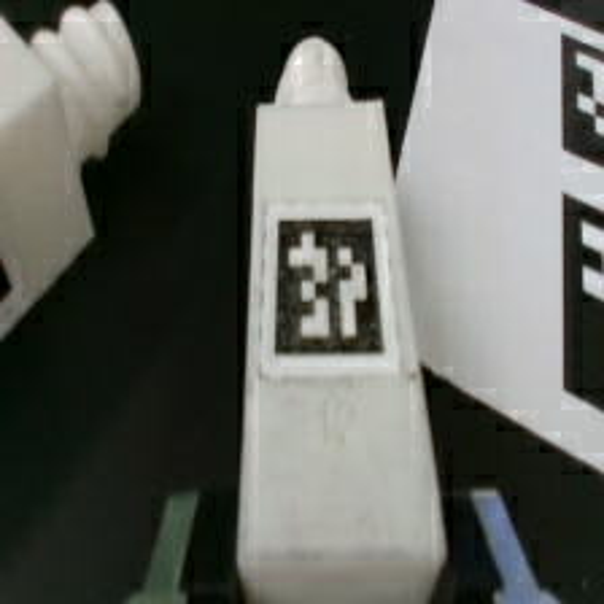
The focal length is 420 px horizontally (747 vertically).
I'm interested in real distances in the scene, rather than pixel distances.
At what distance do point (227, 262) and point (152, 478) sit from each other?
0.135 ft

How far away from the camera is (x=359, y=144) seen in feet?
0.30

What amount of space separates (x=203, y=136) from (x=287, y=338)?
0.09m

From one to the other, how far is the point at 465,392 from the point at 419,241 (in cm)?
3.2

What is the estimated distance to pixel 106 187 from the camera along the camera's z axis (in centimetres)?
13.5

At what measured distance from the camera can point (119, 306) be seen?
0.12m

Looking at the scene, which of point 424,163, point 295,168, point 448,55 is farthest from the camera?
point 448,55

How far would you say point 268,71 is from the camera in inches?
6.41

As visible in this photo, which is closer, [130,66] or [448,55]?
[130,66]

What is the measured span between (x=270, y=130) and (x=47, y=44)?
6.9cm

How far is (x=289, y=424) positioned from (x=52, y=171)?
0.08m

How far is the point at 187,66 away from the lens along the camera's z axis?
162mm

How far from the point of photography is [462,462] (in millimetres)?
103

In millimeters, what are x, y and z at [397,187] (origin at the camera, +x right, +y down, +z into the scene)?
(30, -20, 140)

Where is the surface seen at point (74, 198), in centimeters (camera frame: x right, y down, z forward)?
(-6.4, -1.5, 11.8)

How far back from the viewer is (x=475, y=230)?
13.4 cm

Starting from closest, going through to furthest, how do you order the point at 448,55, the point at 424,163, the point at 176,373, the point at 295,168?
the point at 295,168, the point at 176,373, the point at 424,163, the point at 448,55

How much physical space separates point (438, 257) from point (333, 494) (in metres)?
0.08

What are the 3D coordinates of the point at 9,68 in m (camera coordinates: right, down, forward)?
(-0.074, -0.032, 0.106)

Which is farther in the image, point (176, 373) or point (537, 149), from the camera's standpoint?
point (537, 149)

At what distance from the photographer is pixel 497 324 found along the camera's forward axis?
4.72 inches

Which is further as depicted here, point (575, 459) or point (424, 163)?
point (424, 163)

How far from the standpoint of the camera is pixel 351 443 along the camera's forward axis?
6.7cm
